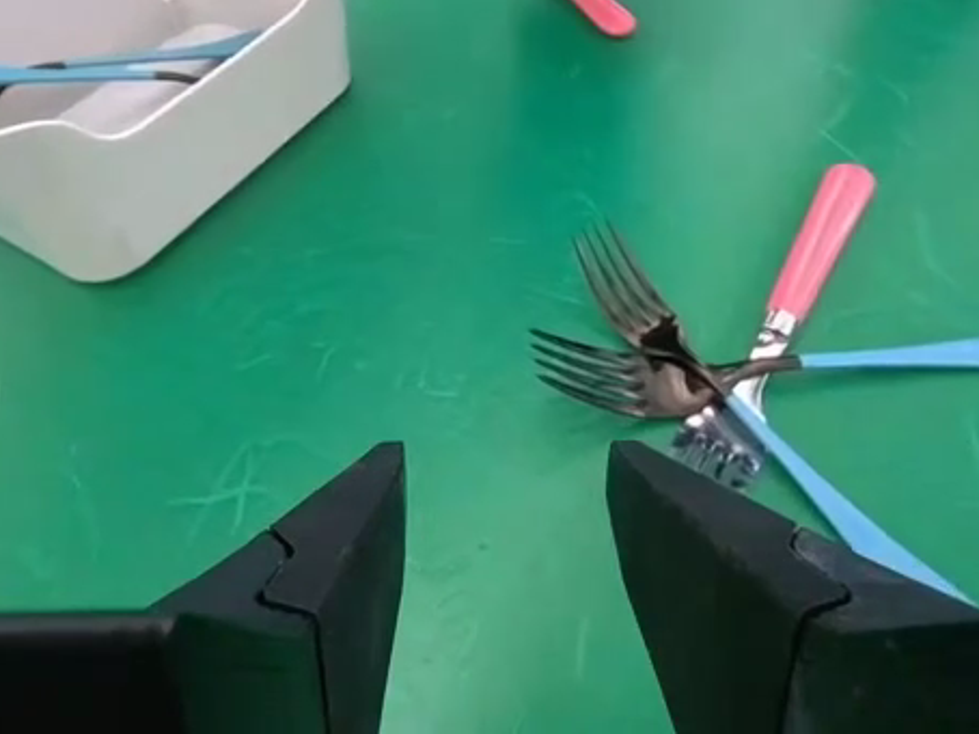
Q: Which way across the photo must the pink handle @ (848, 184) be dragged so that it reaches the white bin @ (85, 195)? Answer right or left.
A: left
Q: State whether the pink fork @ (719, 450) lies to the right or left of the white bin @ (85, 195) as seen in the image.
A: right
Q: Gripper should close in on the white bin @ (85, 195). Down or up in the image?
A: up
Q: Using the pink fork @ (719, 450) as the anchor, which vertical direction in the image is the white bin @ (85, 195)? Answer up or down.
A: up
Q: If the pink handle @ (848, 184) were slid to the pink fork @ (719, 450), which way would it move in the image, down or up?
A: down
